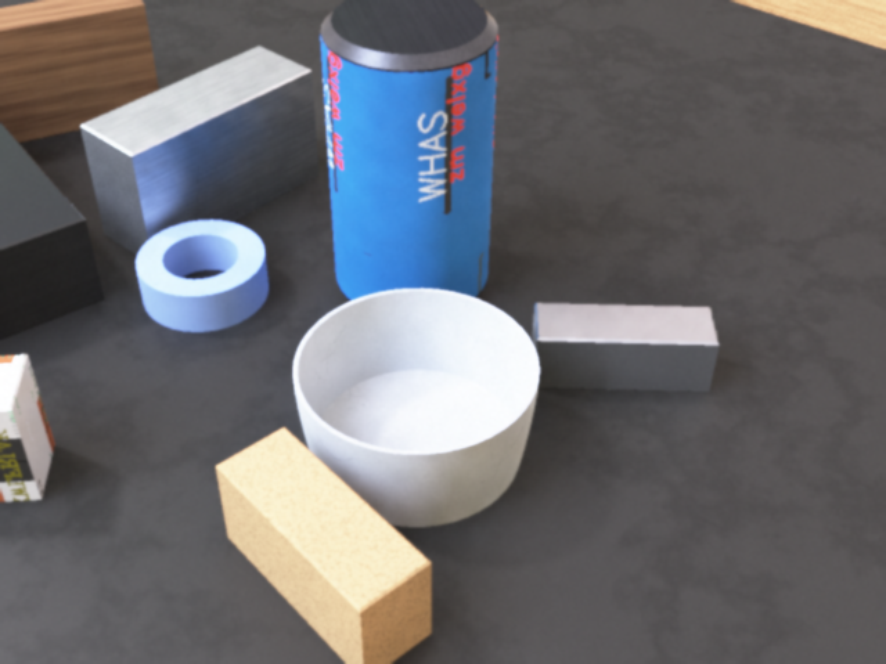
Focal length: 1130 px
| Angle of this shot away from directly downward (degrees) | 50 |
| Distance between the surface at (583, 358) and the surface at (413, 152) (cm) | 10.2 |
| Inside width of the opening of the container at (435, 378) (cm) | 8.3 |
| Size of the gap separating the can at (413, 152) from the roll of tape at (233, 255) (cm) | 3.0 |
